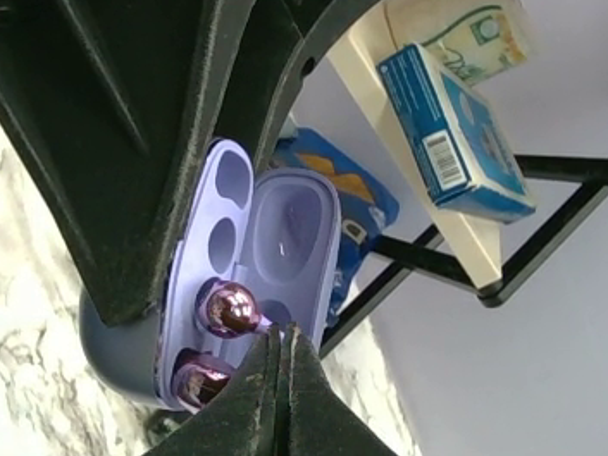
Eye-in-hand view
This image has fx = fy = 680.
(1) Okay, pixel [204, 128] versus pixel [462, 205]: which one's closer to the camera?
Solution: pixel [204, 128]
(2) Which is closer to the camera if you compare pixel [583, 90] and pixel [457, 212]?
Solution: pixel [457, 212]
(3) Depth-wise, which is further back, pixel [14, 190] or pixel [164, 121]?
Solution: pixel [14, 190]
(4) Not the pixel distance, the real one: how far is pixel [14, 190] from pixel [164, 121]? Measure in millimetres.
Solution: 378 mm
(5) What's the depth to pixel [143, 305]? Measure in millimetres.
Solution: 140 mm
